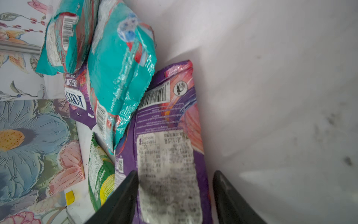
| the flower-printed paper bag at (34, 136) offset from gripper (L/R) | Left 0.290 m. |
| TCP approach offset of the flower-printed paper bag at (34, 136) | 0.149 m. |
